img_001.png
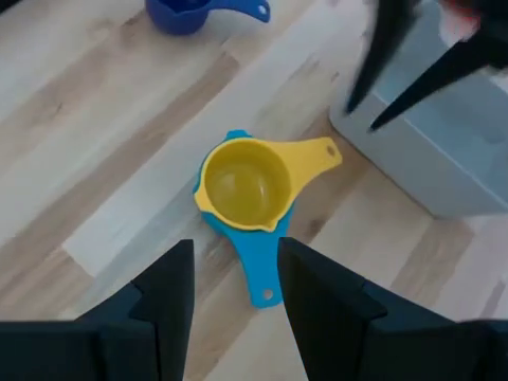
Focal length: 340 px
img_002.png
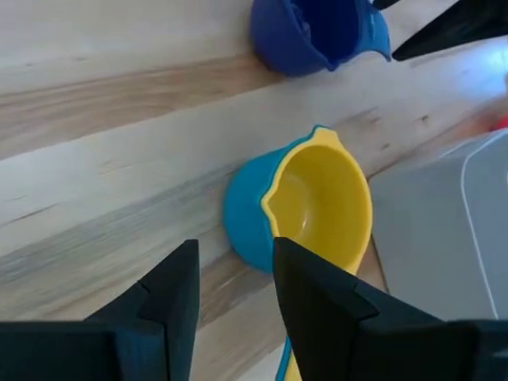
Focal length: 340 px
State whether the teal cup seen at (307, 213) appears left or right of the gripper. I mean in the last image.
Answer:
Right
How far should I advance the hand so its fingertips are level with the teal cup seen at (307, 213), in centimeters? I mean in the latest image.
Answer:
13 cm
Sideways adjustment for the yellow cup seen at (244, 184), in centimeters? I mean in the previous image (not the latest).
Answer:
Right 3 cm
